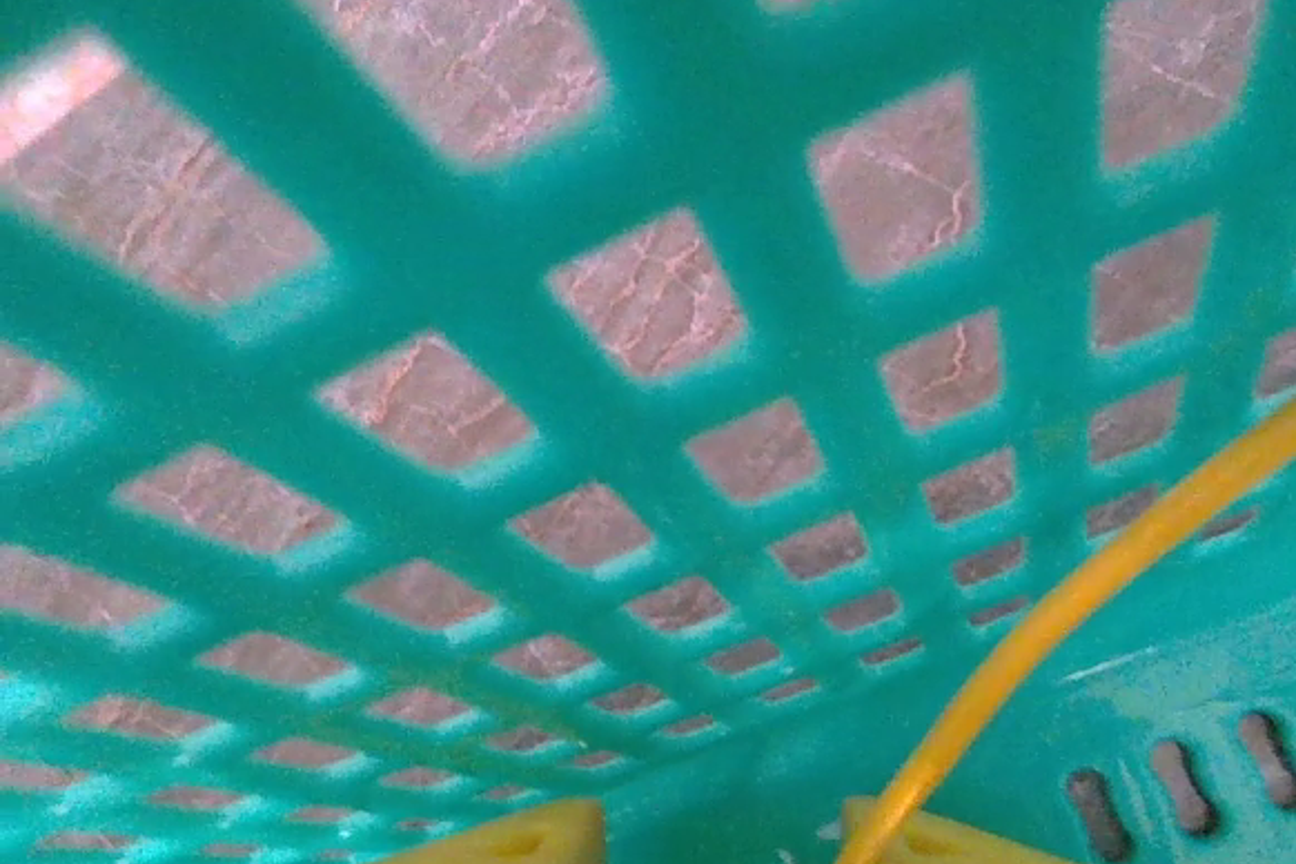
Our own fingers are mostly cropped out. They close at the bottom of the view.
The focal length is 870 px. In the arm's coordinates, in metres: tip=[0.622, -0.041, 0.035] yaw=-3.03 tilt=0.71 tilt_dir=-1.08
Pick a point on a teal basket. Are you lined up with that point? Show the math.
Teal basket: pixel (1219, 742)
Spot straight below the gripper: (764, 817)
Error right in the image ≈ 0.052 m
Error up in the image ≈ 0.009 m
Image right, in the arm's axes = (cos(yaw), sin(yaw)) = (cos(-3.03), sin(-3.03)) = (-0.994, -0.111)
Image up, in the arm's axes = (-sin(yaw), cos(yaw)) = (0.111, -0.994)
Move = error right × image right + error up × image up = 0.052 × (-0.994, -0.111) + 0.009 × (0.111, -0.994) = (-0.051, -0.015) m
Goal = tip + move = (0.622, -0.041) + (-0.051, -0.015) = (0.571, -0.056) m
Distance to move = √((-0.051)² + (-0.015)²) = 0.053 m
Lined up (within 0.02 m)? 0.053 ≥ 0.02, so no
